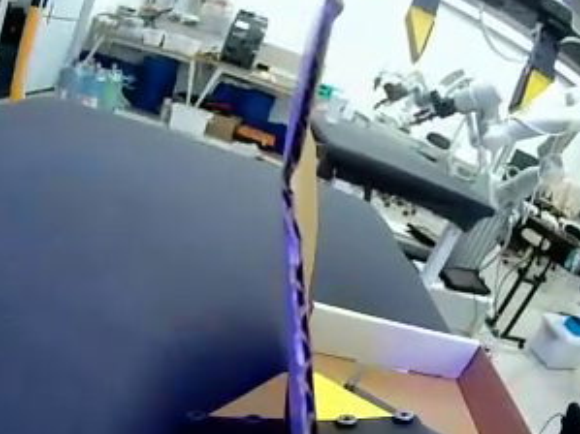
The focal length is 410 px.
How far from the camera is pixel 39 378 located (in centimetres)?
17.0

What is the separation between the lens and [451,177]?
5.394 ft

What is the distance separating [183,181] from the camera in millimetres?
500

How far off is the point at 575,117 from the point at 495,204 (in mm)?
708

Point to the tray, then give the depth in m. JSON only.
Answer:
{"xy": [406, 340], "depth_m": 0.273}

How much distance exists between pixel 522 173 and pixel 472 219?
0.544 m

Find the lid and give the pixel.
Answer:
(303,219)

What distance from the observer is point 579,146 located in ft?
15.972

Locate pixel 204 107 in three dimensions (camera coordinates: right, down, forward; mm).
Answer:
(-962, -1235, 4434)

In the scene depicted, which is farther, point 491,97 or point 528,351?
point 528,351

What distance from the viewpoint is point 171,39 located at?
408.1cm

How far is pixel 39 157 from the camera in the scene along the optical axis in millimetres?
409

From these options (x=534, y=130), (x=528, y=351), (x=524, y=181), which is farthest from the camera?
(x=528, y=351)

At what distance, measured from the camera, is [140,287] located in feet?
0.906

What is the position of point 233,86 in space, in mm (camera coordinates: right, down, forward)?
(-629, -1457, 4370)

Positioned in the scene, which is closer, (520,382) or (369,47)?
(520,382)

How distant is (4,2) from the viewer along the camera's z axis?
2.490 meters

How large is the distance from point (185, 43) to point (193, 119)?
94.1 cm

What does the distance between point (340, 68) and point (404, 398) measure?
15.702 feet
